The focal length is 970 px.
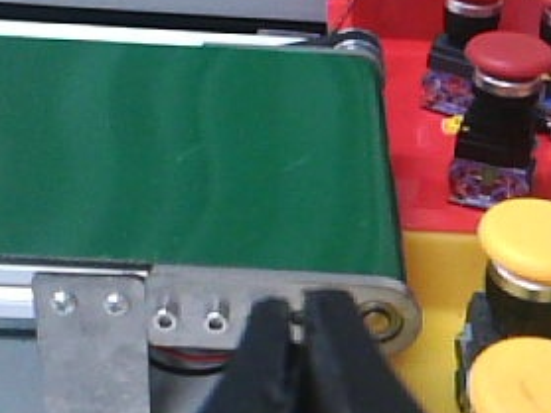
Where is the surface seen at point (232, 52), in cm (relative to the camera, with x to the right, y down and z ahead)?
(-1.8, -6.5, 40.7)

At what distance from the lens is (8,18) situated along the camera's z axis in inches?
23.52

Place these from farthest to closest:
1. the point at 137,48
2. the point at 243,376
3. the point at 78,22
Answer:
the point at 78,22, the point at 137,48, the point at 243,376

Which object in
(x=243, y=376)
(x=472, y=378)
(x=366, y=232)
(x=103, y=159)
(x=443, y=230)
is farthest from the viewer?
(x=443, y=230)

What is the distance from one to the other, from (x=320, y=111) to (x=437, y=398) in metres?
0.112

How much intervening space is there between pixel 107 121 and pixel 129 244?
0.076 metres

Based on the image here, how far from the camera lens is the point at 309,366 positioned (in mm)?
96

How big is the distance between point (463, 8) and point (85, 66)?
0.189 meters

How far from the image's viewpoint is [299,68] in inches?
15.66

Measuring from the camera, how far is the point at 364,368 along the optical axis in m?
0.094

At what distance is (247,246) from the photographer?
0.300 m

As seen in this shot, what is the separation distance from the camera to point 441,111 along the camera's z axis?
0.505m

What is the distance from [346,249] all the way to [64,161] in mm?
104

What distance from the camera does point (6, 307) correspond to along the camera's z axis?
296 mm

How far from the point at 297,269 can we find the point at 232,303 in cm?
2.2

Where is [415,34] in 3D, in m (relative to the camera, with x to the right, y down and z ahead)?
(0.085, -0.104, 0.579)

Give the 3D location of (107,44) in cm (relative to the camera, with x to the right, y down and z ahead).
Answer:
(-7.1, -6.9, 41.0)

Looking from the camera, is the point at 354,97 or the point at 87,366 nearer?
the point at 87,366

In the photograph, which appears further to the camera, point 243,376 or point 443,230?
point 443,230

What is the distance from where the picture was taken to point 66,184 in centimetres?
32.3

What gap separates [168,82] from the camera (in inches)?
15.14

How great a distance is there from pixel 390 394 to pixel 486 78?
0.328 meters

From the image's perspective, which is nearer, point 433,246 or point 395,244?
point 395,244
